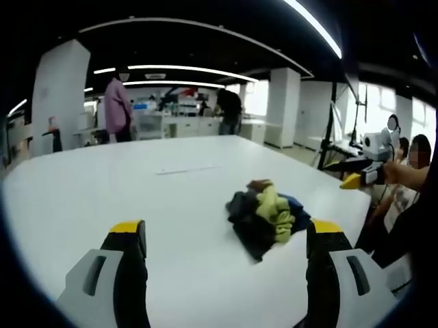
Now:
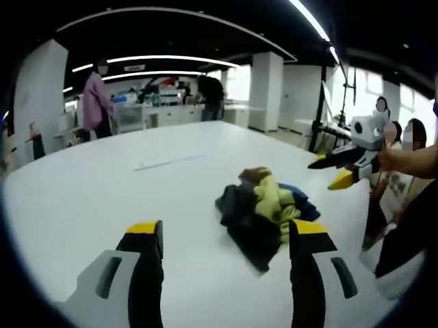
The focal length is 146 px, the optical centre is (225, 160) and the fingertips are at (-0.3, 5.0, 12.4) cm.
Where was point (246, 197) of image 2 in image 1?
[249, 202]
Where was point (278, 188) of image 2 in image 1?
[276, 197]
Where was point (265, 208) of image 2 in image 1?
[264, 211]
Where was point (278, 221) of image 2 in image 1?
[275, 223]
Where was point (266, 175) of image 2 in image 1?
[268, 186]
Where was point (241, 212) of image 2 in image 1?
[245, 213]
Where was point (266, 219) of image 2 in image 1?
[265, 220]
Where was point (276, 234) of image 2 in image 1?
[272, 234]
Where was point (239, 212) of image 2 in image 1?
[244, 213]
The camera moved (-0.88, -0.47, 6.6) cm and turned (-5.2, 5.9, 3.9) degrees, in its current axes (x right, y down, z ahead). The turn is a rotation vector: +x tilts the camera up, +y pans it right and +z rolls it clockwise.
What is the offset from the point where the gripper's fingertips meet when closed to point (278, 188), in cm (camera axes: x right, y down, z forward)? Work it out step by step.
In image 1: (276, 197)
Lens distortion: too large to triangulate
Depth ≈ 23.6 cm
Right of the camera ≈ 9.1 cm
Down from the camera ≈ 4.9 cm
Offset = (right, down, depth) - fingertips = (9.1, 4.9, 23.6) - (-0.3, 5.0, 12.4) = (9.4, -0.1, 11.2) cm
Between the fingers? no
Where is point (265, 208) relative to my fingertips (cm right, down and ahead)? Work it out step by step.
In image 1: (264, 211)
Lens distortion: too large to triangulate
Depth ≈ 21.6 cm
Right of the camera ≈ 6.4 cm
Down from the camera ≈ 7.7 cm
Offset = (right, down, depth) - fingertips = (6.4, 7.7, 21.6) - (-0.3, 5.0, 12.4) = (6.7, 2.7, 9.2) cm
Between the fingers? no
